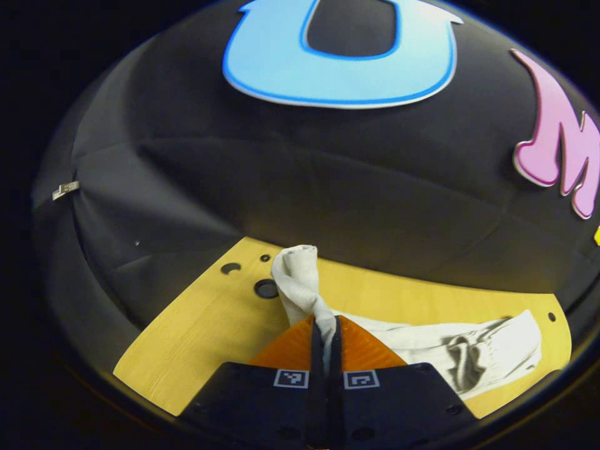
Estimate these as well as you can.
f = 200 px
Query: Depth-wise, the spot at (280, 122) or the spot at (290, 345): which comes first?
Result: The spot at (290, 345).
Query: Which is nearer to us in this shot, the spot at (444, 299) or the spot at (454, 179)?
Result: The spot at (454, 179).
Query: how far the spot at (241, 144) from the spot at (290, 345)
Say it as you would aloud.
Result: Twenty-eight centimetres.
Query: I'm wondering how far the spot at (454, 179) is from the spot at (280, 122). Say it as you would aloud.
Result: Twenty-four centimetres.
Query: When you look at this photo, can you tell me which of the two, the spot at (241, 144) or the spot at (429, 160), is positioned farther away from the camera that took it?
Result: The spot at (241, 144).
Query: the depth at the spot at (294, 102)? Say it as you would aloud.
Result: Nineteen centimetres.
